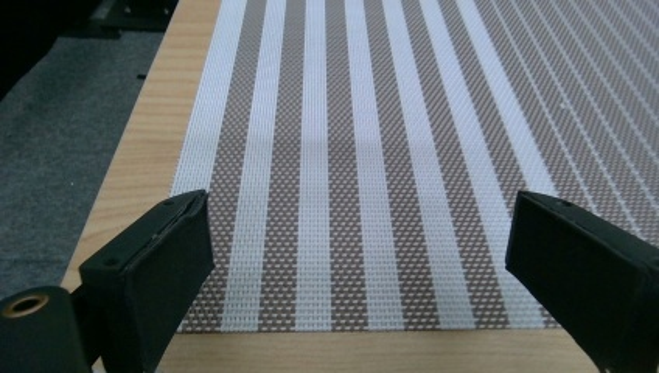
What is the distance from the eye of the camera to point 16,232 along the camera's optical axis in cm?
78.0

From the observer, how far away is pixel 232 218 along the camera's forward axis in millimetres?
122

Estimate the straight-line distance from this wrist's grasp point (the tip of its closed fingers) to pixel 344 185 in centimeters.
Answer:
1.9

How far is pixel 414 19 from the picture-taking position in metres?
0.19

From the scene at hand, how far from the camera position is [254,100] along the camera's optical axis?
0.15 metres

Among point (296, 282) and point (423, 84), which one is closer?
point (296, 282)

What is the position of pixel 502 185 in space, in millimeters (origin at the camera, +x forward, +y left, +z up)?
(133, -68, 0)

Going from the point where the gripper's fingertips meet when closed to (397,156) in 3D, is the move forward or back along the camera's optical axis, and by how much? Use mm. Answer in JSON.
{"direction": "forward", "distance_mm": 25}

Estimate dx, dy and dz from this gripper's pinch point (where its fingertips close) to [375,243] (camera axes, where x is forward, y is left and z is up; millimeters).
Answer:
(5, -6, -12)

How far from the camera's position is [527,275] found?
0.08 metres

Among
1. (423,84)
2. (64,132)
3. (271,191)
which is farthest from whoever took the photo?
(64,132)

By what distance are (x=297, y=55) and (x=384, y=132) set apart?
0.06 metres

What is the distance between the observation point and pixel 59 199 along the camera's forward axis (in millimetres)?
827

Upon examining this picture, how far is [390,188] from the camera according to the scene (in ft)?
0.43

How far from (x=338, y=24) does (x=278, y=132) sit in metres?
0.08

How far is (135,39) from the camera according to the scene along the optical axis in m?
1.16

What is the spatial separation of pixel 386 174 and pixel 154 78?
118 mm

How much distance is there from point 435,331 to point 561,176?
85 mm

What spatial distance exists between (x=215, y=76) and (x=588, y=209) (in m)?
0.17

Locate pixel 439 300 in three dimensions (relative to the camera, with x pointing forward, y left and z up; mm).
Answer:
(109, -35, -37)

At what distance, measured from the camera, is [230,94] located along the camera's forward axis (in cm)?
15.4

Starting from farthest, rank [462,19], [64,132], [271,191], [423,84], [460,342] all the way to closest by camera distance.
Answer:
[64,132] > [462,19] > [423,84] > [271,191] > [460,342]

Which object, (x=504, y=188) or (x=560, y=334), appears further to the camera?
(x=504, y=188)

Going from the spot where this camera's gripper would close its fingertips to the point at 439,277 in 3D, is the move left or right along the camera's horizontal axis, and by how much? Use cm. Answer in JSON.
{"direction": "right", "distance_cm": 2.7}

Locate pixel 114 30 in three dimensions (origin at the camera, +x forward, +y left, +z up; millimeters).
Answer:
(1172, 755, 549)

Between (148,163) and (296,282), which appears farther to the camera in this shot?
(148,163)
